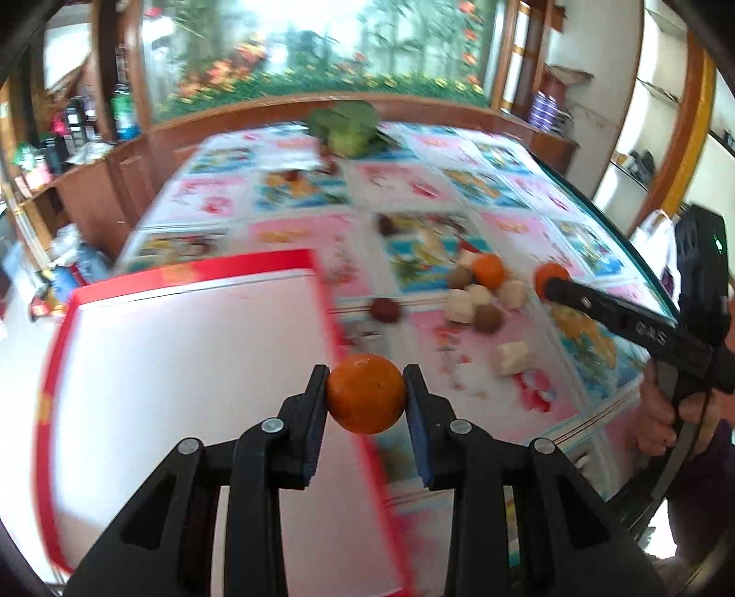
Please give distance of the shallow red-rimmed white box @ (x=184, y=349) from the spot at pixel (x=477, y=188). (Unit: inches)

Straight line: 17.4 in.

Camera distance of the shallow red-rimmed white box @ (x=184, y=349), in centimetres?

Maybe 18.3 cm.

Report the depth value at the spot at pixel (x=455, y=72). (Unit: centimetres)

103.4 cm or so.

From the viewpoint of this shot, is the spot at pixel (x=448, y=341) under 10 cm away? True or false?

false

